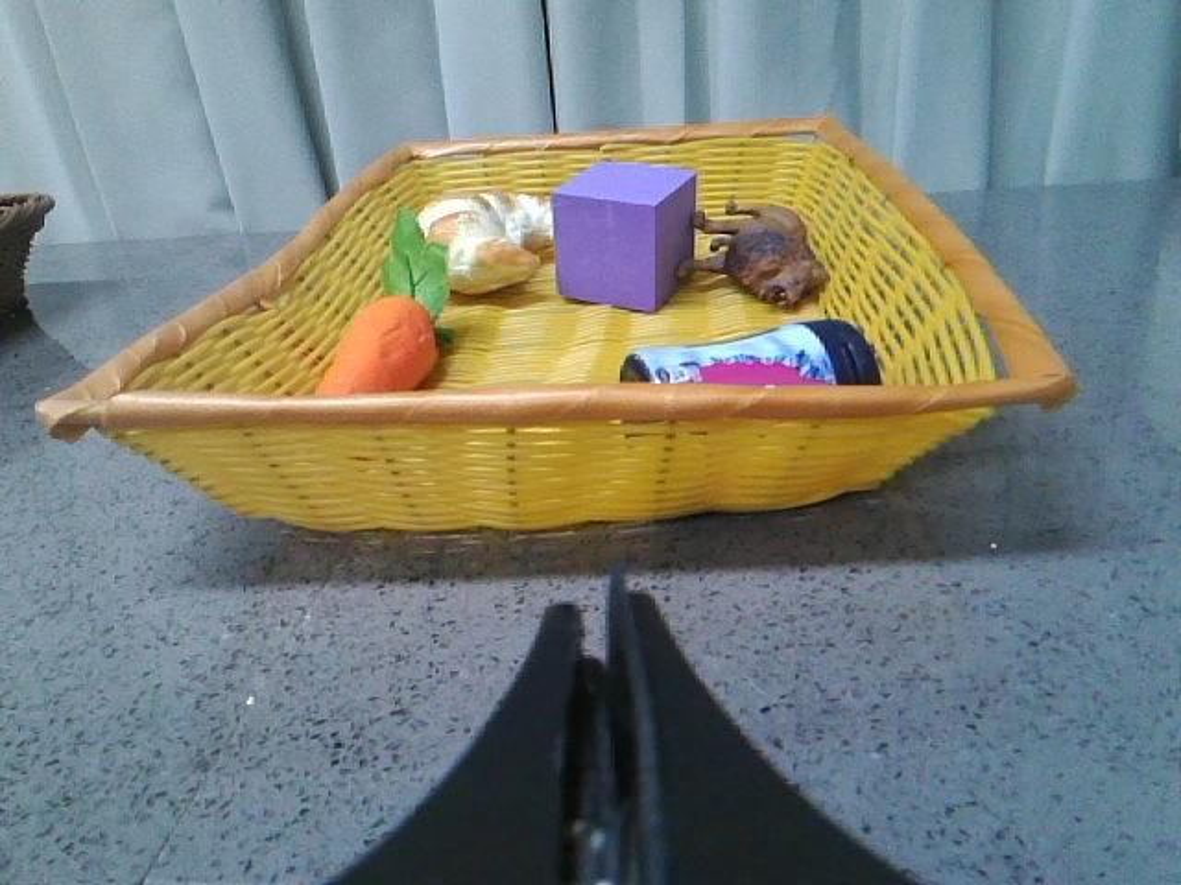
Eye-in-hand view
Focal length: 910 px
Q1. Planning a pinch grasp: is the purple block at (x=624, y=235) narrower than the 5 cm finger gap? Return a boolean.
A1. False

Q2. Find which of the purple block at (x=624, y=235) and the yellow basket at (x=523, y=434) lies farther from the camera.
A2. The purple block

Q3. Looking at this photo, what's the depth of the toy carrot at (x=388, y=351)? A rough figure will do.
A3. 38 cm

